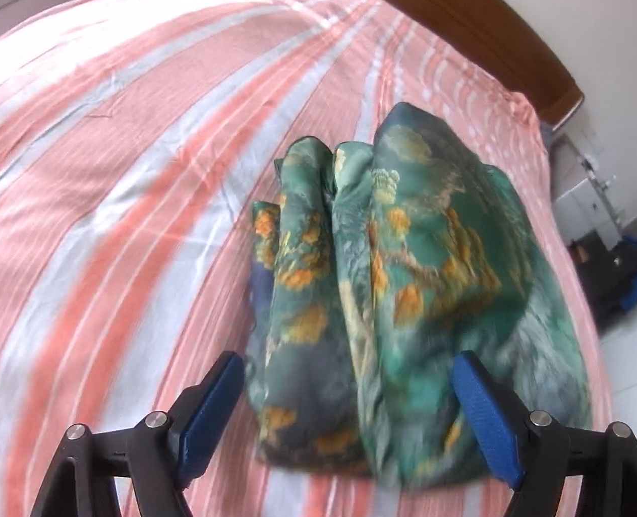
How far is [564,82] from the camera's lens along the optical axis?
3.819 feet

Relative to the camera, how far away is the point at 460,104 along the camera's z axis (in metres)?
1.004

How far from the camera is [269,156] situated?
0.973 feet

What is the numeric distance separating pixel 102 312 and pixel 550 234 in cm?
105.3

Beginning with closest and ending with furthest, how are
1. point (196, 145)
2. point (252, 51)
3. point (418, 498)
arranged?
point (418, 498) < point (196, 145) < point (252, 51)

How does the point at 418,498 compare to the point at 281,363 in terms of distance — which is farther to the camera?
the point at 418,498

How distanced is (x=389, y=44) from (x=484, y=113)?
52.2 cm

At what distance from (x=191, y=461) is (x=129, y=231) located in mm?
179

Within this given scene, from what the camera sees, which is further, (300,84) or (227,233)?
(300,84)

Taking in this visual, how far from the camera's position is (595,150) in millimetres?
1439

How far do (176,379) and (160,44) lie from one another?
15.49 inches

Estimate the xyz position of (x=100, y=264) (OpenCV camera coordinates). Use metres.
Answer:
(-0.144, 0.002, 0.169)

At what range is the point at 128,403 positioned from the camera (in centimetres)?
14.0

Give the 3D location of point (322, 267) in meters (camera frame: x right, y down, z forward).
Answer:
(0.002, 0.005, 0.173)

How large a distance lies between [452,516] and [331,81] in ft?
1.979

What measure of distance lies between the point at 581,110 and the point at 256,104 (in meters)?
2.126

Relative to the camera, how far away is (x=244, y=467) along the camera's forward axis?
0.154 meters

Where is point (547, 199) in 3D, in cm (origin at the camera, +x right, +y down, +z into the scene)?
(97.2, -27.1, 106.2)

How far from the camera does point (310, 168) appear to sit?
0.205 meters

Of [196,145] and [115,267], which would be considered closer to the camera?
[115,267]

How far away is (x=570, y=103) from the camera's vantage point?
1.232 metres

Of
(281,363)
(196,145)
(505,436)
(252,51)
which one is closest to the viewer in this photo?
(505,436)

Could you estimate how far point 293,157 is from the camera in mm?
212
